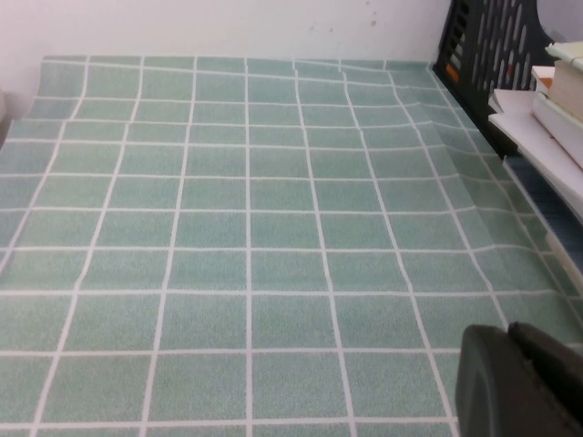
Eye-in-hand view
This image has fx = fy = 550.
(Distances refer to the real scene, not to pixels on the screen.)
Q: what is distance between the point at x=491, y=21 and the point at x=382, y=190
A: 199 millimetres
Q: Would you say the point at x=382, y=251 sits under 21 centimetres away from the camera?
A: No
